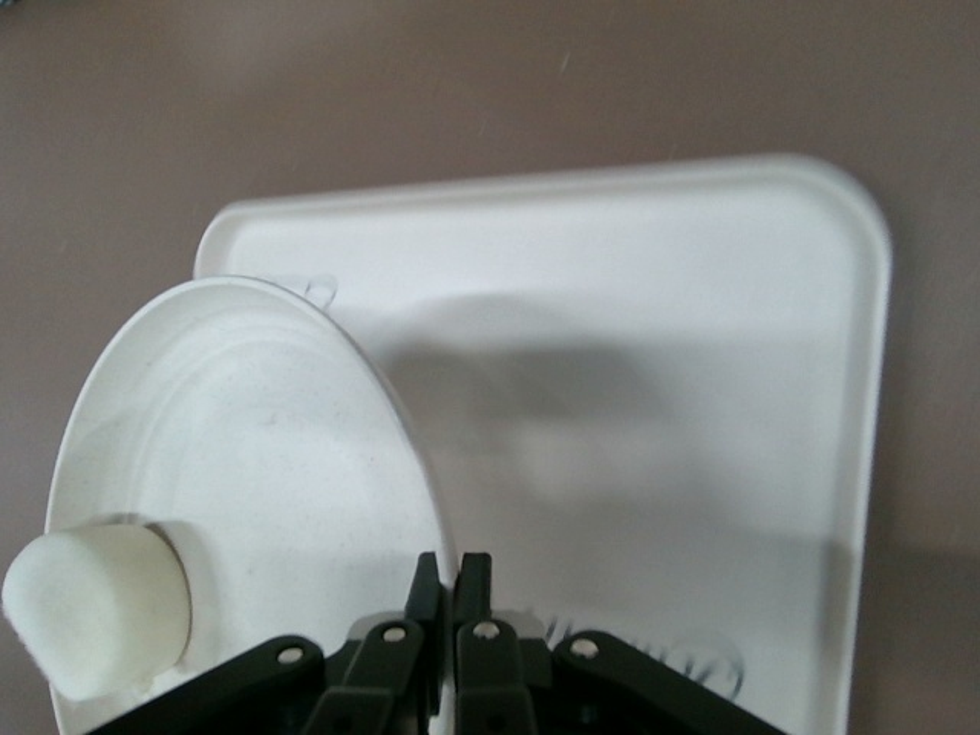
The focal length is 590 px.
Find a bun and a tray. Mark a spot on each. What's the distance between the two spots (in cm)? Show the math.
Bun: pixel (97, 611), depth ≈ 19.8 cm
Tray: pixel (689, 369), depth ≈ 19.8 cm
Gap across the image ≈ 21.5 cm
Depth gap = 19.8 - 19.8 = 0.0 cm
Straight-line distance = sqrt(gap across the image^2 + depth gap^2) = sqrt(21.5^2 + 0.0^2) = 21.5 cm
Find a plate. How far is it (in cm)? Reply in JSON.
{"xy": [262, 444], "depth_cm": 20.6}
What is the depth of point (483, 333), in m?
0.23
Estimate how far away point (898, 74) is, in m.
0.17
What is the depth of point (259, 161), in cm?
29.9
